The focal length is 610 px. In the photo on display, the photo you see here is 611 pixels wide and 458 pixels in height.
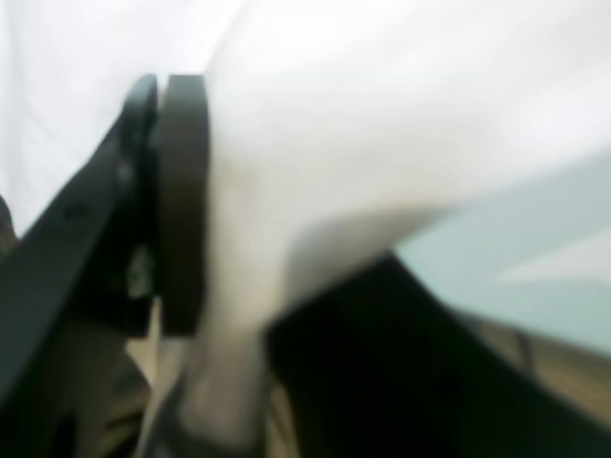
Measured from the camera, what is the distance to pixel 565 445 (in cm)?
5.8

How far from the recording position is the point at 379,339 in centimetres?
7.0

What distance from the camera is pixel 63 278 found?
0.070 m

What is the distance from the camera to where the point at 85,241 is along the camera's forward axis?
0.077 metres

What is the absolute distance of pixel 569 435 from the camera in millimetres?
59
